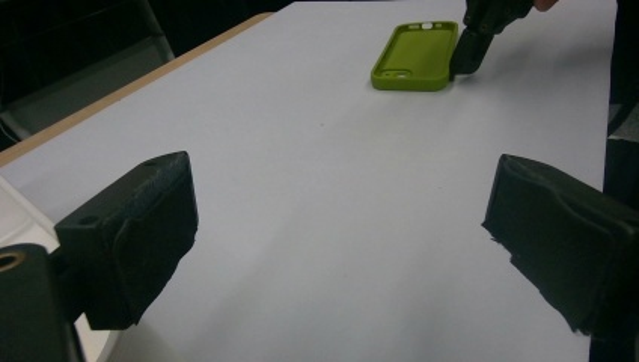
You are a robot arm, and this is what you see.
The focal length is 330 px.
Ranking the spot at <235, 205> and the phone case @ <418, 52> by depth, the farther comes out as the phone case @ <418, 52>.
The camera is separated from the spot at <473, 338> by 15.0 centimetres.
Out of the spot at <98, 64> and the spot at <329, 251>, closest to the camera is the spot at <329, 251>.
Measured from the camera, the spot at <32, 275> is 5.6 centimetres away.
